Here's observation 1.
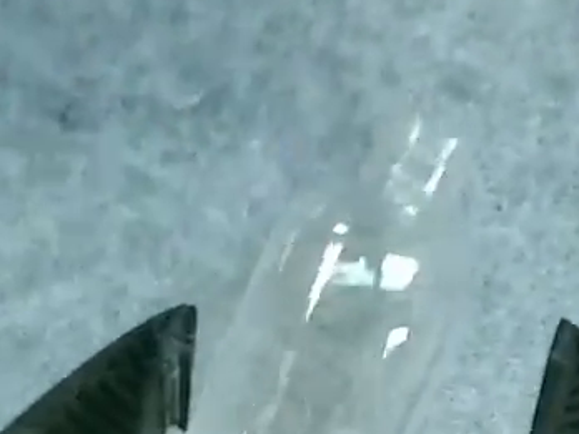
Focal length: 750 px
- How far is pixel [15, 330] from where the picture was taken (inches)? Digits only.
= 6.3
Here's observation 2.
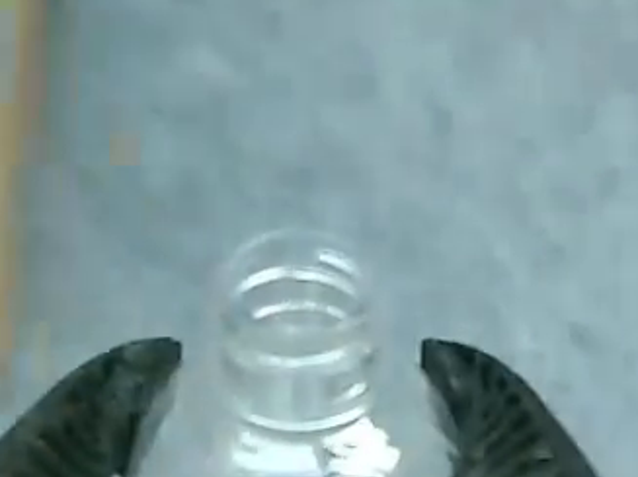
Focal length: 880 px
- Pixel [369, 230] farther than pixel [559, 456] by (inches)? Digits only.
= 4.8
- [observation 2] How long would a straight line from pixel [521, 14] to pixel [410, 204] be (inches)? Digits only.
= 2.2
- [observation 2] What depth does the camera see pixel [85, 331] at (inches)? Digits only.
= 8.6
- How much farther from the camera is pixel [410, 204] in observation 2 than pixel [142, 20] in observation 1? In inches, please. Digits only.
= 3.1
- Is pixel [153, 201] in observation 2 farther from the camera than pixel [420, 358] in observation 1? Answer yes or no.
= Yes
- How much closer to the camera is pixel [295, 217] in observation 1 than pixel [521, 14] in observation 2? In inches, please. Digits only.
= 2.3
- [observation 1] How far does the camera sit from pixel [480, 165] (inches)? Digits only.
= 6.2
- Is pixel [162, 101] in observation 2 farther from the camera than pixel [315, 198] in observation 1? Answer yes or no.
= Yes
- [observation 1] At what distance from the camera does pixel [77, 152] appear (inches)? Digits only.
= 5.9
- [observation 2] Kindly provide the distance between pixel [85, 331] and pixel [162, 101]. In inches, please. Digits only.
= 2.4
